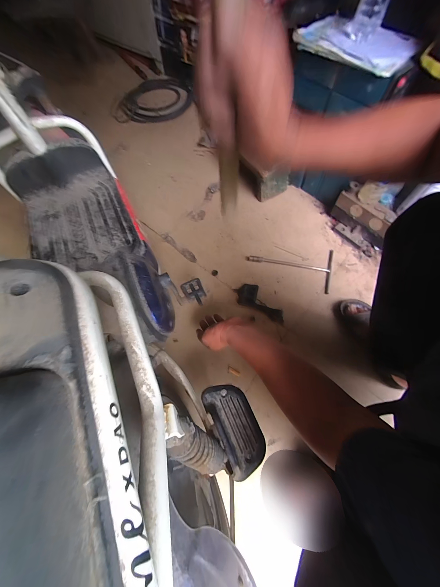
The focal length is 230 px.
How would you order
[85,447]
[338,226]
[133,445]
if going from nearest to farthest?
[85,447]
[133,445]
[338,226]

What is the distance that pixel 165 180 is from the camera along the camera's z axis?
1.02 meters

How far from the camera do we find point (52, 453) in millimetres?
117

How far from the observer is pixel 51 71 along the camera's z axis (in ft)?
4.33

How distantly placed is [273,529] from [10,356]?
39.38 inches

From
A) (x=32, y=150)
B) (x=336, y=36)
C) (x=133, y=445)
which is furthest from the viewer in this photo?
(x=336, y=36)

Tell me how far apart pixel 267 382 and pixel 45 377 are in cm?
32.6

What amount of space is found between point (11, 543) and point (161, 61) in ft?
6.68

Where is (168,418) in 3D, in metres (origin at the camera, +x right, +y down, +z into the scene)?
(-0.054, 0.130, 0.234)

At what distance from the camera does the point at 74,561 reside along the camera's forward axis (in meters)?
0.10

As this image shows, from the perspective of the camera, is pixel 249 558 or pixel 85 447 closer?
pixel 85 447

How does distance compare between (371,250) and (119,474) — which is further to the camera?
(371,250)

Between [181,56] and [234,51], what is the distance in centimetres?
166.1

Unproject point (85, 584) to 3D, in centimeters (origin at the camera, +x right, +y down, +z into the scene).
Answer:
(-5.9, 12.8, 9.9)

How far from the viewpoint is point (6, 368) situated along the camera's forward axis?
145 millimetres

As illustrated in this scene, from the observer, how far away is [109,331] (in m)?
0.29

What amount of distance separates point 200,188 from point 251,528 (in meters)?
1.27

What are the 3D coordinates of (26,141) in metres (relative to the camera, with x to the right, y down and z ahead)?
(-0.433, -0.341, 0.504)

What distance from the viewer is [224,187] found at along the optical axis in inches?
13.07

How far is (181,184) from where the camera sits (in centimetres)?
101.1

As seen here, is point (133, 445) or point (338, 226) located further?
point (338, 226)

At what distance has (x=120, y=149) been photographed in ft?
3.77

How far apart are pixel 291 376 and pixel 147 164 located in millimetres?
1120
